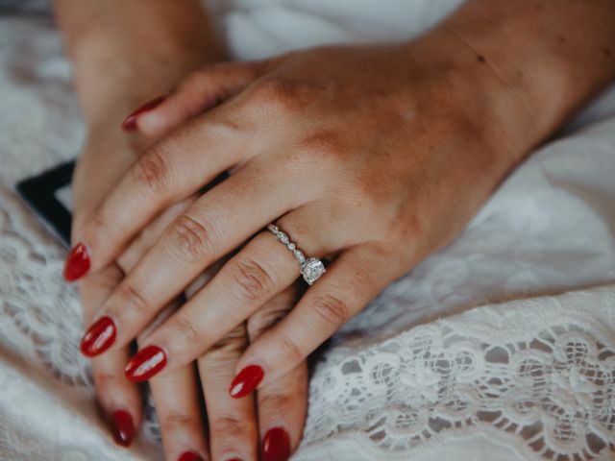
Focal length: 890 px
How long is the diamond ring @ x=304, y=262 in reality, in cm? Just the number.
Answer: 2.2
